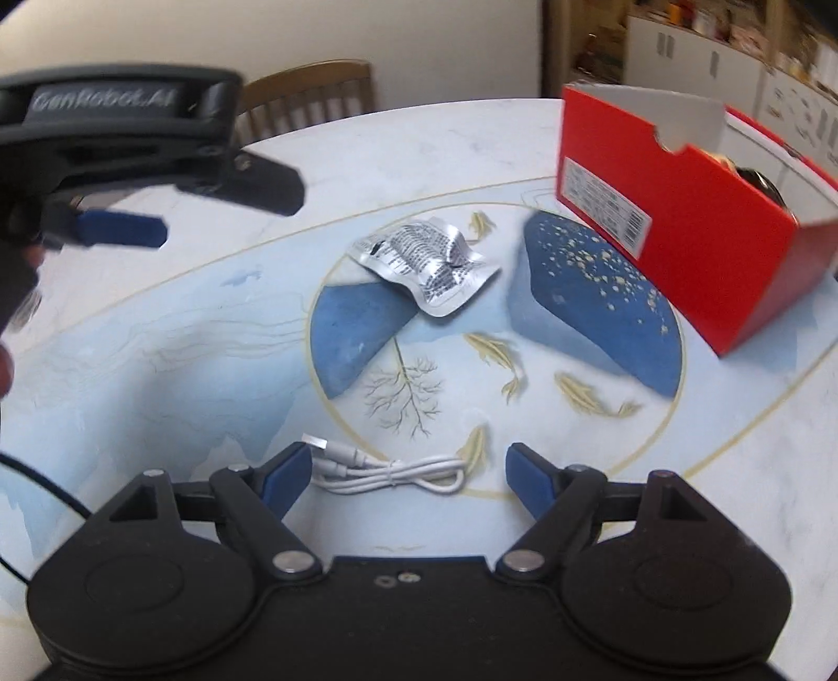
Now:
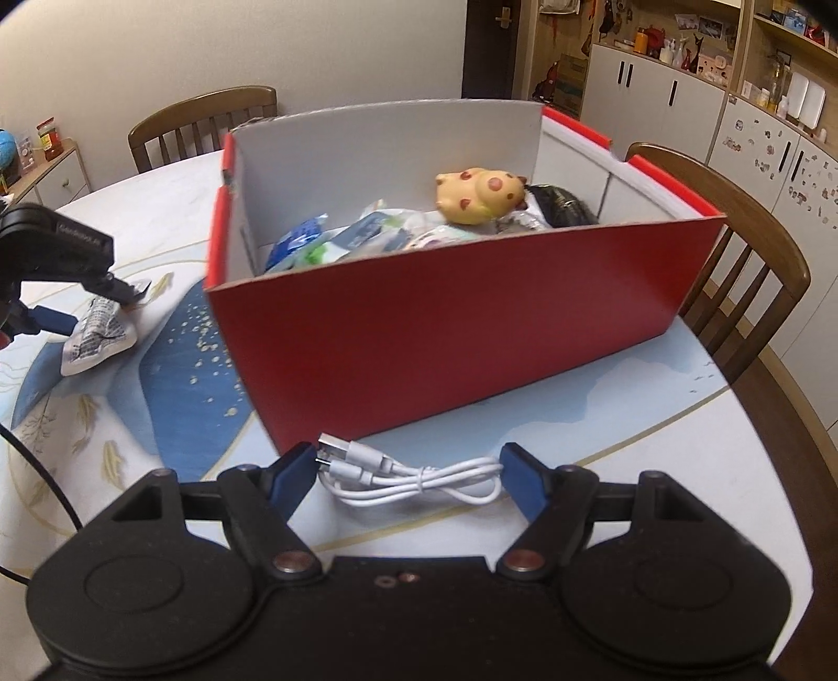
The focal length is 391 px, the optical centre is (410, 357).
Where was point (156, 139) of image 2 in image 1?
[246, 113]
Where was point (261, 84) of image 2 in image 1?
[354, 58]
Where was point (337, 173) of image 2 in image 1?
hidden
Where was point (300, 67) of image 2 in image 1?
[390, 42]
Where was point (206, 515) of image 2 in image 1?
on the gripper
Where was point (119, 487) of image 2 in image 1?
[605, 413]
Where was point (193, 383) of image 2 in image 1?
[612, 308]
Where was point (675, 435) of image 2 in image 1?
out of view
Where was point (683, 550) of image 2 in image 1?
on the gripper
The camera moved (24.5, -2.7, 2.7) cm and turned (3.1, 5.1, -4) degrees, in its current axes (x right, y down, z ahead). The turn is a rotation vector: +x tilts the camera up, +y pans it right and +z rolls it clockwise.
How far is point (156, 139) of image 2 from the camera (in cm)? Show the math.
In image 1: (246, 113)
Lens distortion: too large to triangulate
Depth ≈ 80.8 cm
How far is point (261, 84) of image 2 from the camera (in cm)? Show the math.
In image 1: (354, 58)
Lens distortion: too large to triangulate
Depth ≈ 87.3 cm
